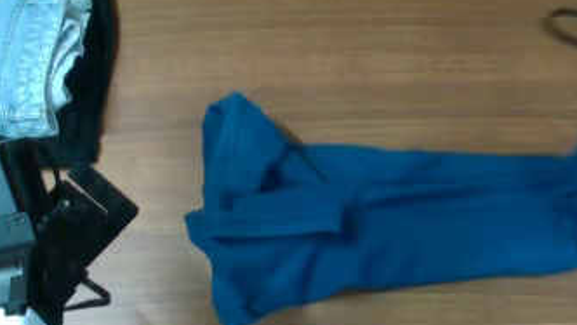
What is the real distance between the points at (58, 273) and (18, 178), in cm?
8.5
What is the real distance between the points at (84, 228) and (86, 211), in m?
0.016
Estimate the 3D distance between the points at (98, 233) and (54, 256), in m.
0.147
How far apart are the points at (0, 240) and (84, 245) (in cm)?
12.1
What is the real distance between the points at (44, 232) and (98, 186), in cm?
10.4
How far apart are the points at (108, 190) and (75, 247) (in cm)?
8.1
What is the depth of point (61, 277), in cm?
56.6
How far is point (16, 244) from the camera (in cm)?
57.6
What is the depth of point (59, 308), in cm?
56.8
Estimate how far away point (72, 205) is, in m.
0.696
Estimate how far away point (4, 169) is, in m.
0.567
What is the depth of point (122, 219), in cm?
72.7
